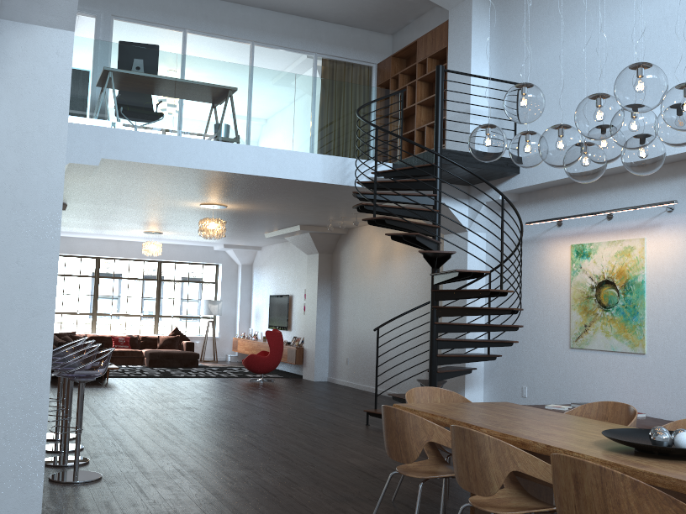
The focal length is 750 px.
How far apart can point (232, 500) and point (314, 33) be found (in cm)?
917

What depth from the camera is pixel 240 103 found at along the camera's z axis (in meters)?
9.01

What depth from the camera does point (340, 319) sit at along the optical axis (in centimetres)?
1455

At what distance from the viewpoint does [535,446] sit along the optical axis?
3.82 metres

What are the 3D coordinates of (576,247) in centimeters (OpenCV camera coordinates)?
(271, -11, 874)

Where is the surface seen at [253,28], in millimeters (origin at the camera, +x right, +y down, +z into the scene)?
(-1475, -3771, 12172)

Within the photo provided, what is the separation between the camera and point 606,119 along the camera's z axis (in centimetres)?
370

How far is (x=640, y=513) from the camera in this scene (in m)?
2.79

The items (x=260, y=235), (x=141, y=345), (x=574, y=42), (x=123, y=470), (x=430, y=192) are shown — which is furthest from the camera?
(x=141, y=345)

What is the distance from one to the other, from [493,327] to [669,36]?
3570 millimetres

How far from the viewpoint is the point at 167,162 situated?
8.55 meters

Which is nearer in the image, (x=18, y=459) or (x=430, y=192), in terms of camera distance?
(x=18, y=459)

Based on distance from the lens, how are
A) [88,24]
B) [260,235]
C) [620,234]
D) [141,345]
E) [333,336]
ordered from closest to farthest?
[620,234] < [88,24] < [333,336] < [260,235] < [141,345]

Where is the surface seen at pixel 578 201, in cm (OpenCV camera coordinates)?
(275, -64, 876)

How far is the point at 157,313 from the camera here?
63.1 ft

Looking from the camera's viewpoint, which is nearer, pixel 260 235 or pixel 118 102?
pixel 118 102

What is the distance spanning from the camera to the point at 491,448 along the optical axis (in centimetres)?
352

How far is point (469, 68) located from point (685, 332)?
4.85 m

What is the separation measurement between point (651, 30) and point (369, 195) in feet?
11.4

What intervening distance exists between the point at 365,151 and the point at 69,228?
909 centimetres

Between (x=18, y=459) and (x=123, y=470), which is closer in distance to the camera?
(x=18, y=459)

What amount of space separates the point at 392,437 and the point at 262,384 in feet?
31.7

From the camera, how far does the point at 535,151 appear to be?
15.3ft
